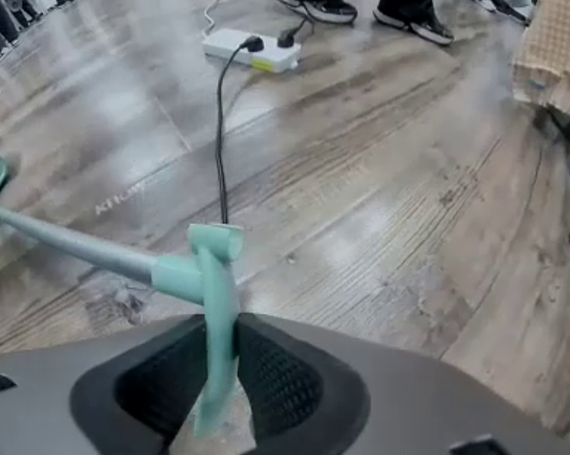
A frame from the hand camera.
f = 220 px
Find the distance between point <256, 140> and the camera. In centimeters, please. 31.5 cm.
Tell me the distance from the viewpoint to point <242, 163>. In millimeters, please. 297 mm.
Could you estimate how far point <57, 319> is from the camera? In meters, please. 0.183 m.
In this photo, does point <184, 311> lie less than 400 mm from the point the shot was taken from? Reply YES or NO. YES.
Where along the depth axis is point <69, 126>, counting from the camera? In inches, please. 12.1 in.
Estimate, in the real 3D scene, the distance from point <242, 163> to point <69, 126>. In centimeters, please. 41.7 cm.
